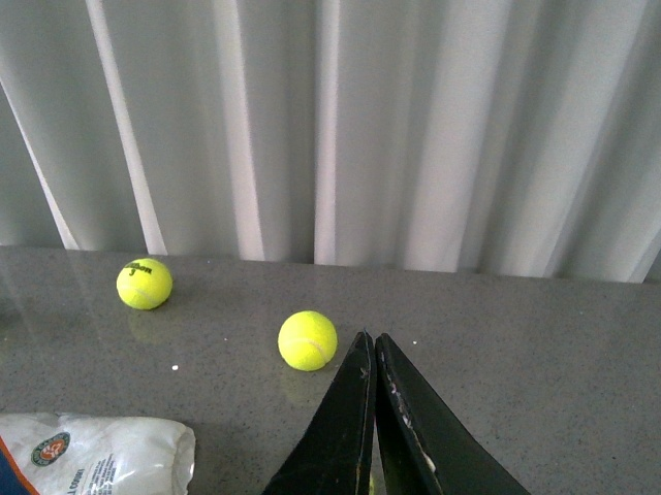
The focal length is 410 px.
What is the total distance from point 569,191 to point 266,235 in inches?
17.71

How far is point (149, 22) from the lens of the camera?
0.503 m

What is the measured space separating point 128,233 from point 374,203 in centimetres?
42.3

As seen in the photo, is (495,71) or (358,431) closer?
(358,431)

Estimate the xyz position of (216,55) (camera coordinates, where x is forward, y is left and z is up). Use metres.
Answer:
(0.527, 0.148, 0.255)

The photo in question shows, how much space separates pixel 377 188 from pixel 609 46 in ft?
1.079

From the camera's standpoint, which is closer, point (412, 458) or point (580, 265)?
point (412, 458)

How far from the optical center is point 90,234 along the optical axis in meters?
0.672

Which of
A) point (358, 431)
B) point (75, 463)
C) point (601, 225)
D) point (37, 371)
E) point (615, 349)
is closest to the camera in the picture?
point (358, 431)

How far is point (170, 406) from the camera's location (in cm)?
43.1

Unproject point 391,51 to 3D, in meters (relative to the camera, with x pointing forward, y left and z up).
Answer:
(0.519, -0.077, 0.256)

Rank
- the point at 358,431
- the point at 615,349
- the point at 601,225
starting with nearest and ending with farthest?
the point at 358,431 < the point at 615,349 < the point at 601,225

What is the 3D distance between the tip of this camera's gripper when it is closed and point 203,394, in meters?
0.399

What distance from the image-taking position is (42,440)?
33.6 cm

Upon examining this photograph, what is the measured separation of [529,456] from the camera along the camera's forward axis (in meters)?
0.395

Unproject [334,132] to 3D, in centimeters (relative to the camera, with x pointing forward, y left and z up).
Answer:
(54.6, -0.4, 15.9)

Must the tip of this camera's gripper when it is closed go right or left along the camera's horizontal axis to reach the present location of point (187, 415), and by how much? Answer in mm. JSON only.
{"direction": "left", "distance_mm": 156}

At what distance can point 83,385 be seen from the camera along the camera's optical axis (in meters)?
0.453

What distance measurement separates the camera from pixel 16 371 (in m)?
0.466

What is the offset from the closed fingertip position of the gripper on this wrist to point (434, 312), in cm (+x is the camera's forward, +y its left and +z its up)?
(48.1, -13.8, -6.3)

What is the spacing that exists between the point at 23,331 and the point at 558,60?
0.766 meters

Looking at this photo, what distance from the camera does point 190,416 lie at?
422 mm

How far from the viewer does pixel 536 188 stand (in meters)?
0.601

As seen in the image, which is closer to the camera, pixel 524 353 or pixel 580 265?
pixel 524 353

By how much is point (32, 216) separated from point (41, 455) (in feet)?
1.641

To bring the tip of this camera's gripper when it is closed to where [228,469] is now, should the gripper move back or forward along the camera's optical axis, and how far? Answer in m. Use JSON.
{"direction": "forward", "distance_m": 0.273}

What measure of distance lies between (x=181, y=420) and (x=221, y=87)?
0.415 meters
